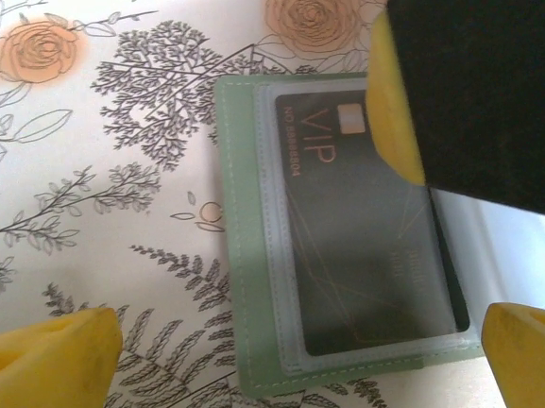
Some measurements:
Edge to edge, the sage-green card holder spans 0.071 m.
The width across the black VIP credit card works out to 0.049 m.
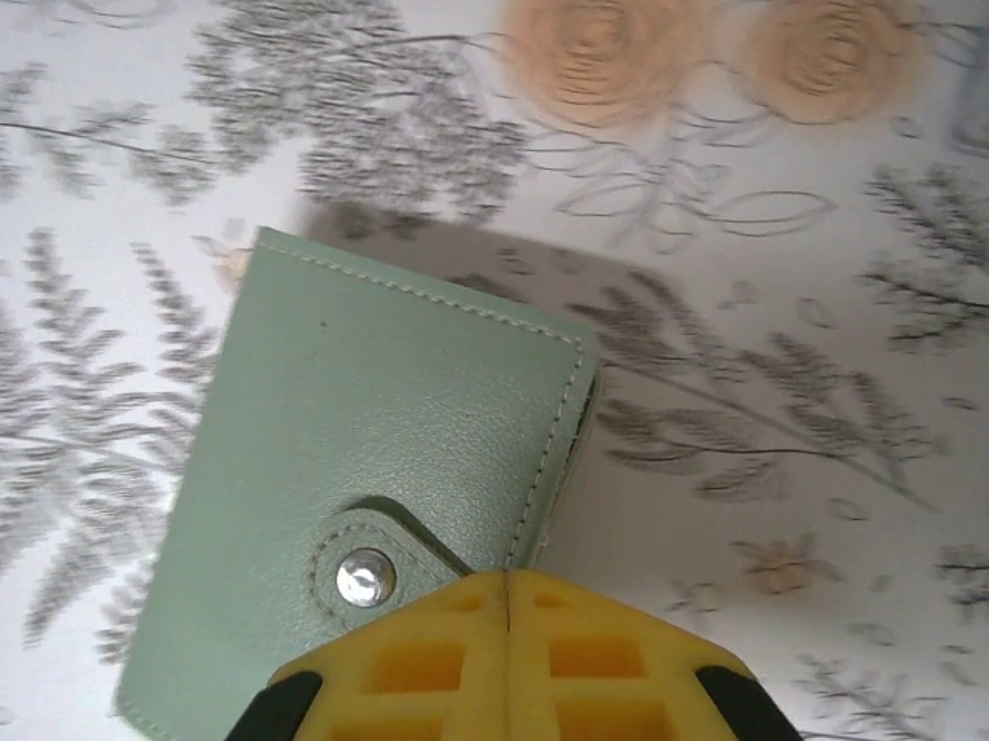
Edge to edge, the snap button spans 0.010 m.
